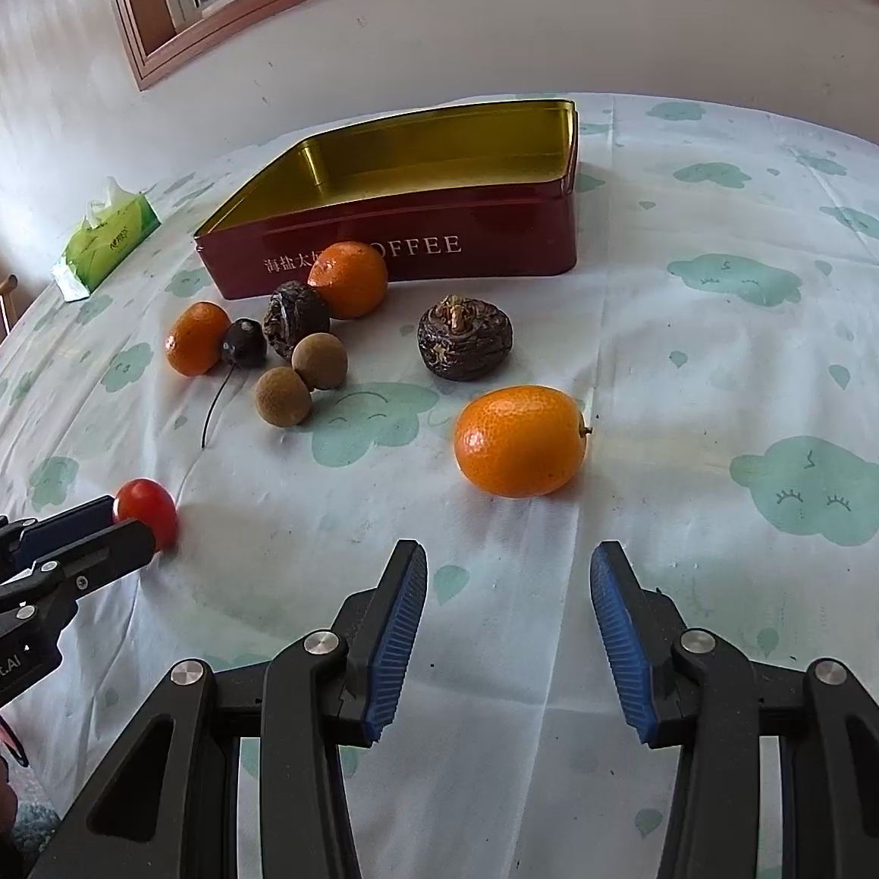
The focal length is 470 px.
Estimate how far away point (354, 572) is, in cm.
14.5
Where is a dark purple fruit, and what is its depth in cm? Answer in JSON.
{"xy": [242, 341], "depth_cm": 20.1}
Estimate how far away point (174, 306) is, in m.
0.27
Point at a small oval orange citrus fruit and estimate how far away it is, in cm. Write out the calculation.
Position in the image: (519, 441)
Edge pixels: (453, 447), (586, 436)
Apparent span = √((586 - 453)² + (447 - 436)²) = 133 px
Actual span ≈ 4.1 cm
Distance from the camera = focal length × actual span / apparent span = 470 × 4.1 / 133 = 14.5 cm
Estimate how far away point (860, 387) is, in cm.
16.3
